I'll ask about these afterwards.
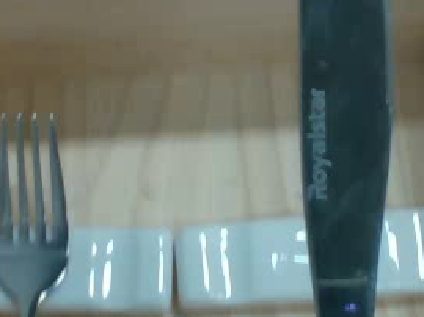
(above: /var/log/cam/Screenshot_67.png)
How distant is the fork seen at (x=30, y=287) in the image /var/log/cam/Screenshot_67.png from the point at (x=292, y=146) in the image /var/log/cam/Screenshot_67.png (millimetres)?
122
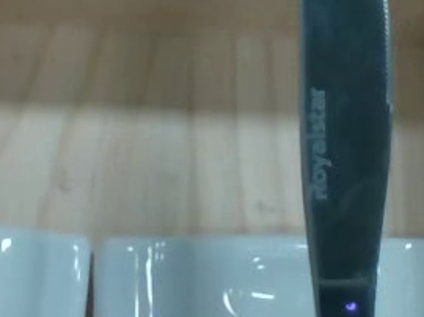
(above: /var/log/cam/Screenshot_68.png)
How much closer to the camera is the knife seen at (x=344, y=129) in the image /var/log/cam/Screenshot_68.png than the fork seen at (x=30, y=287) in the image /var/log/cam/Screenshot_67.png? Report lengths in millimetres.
184
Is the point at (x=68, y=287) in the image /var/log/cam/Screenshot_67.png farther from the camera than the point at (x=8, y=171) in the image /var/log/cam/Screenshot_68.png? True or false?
true
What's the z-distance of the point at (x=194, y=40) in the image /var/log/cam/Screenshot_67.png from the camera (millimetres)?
384
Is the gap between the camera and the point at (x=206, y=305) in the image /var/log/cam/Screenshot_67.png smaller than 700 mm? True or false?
true
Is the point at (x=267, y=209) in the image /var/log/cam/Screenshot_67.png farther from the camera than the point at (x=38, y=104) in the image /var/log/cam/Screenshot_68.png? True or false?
true
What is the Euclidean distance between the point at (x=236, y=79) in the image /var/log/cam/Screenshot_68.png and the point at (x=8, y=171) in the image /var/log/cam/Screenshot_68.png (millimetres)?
79
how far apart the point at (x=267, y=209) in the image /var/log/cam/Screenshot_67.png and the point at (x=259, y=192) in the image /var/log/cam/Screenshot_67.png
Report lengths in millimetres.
8
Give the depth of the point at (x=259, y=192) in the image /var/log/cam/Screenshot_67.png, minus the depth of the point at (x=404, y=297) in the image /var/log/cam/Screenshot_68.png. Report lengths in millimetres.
105
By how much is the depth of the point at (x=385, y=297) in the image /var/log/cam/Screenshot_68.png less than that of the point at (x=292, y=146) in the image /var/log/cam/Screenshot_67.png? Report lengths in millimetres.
115
